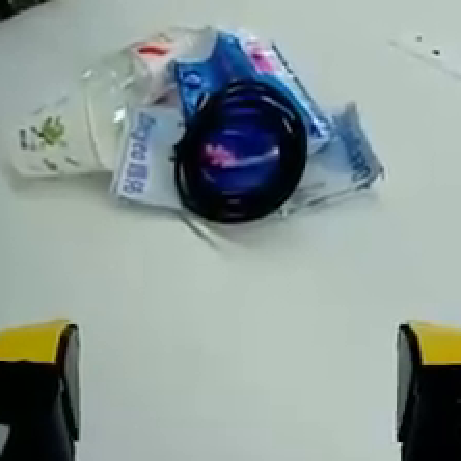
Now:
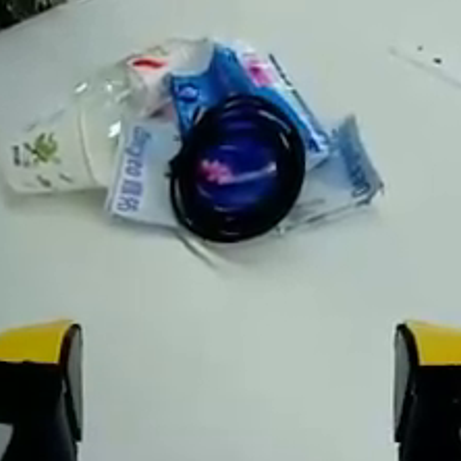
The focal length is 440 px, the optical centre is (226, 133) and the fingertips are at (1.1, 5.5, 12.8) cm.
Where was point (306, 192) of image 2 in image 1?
[308, 176]
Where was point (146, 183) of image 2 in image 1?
[151, 167]
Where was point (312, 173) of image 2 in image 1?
[314, 158]
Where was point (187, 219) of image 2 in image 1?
[192, 201]
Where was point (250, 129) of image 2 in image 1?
[253, 115]
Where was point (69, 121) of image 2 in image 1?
[75, 106]
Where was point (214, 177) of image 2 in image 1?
[218, 161]
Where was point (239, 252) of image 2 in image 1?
[242, 233]
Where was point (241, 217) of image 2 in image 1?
[245, 199]
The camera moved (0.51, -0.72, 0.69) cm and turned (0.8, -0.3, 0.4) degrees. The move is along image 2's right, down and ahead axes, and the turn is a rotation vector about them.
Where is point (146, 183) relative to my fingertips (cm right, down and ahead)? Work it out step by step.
Same point in image 1: (151, 167)
Lens distortion: small
Corrected for the turn = (151, 167) rotated by (-0.8, 0.3, -0.4) degrees = (154, 174)
Parallax in y = 174 - 183 = -9 px, too small to triangulate
Estimated depth ≈ 34.2 cm
Right of the camera = (x - centre x) × depth / focal length = (146 - 226) × 34.2 / 440 = -6.2 cm
Down from the camera = (y - centre y) × depth / focal length = (183 - 133) × 34.2 / 440 = 3.9 cm
From the fingertips = (right, down, depth) - fingertips = (-6.2, 3.9, 34.2) - (1.1, 5.5, 12.8) = (-7.3, -1.6, 21.4) cm
Between the fingers? no
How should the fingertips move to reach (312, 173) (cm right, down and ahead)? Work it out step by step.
Same point in image 1: (314, 158)
Lens distortion: small
Corrected for the turn = (314, 158) rotated by (-0.8, 0.3, -0.4) degrees = (317, 164)
Parallax in y = 164 - 173 = -9 px, too small to triangulate
Estimated depth ≈ 35.3 cm
Right of the camera = (x - centre x) × depth / focal length = (312 - 226) × 35.3 / 440 = 6.9 cm
Down from the camera = (y - centre y) × depth / focal length = (173 - 133) × 35.3 / 440 = 3.2 cm
From the fingertips = (right, down, depth) - fingertips = (6.9, 3.2, 35.3) - (1.1, 5.5, 12.8) = (5.8, -2.3, 22.5) cm
Between the fingers? no
